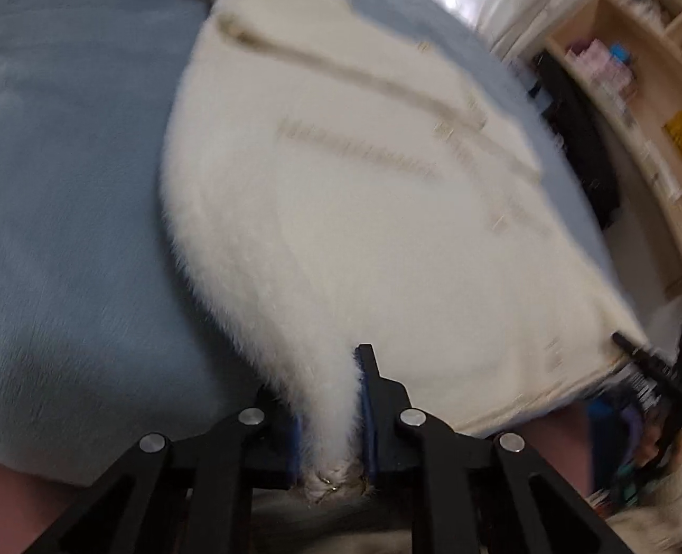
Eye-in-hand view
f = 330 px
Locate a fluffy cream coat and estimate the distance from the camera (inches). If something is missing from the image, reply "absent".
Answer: (354, 210), 8 in
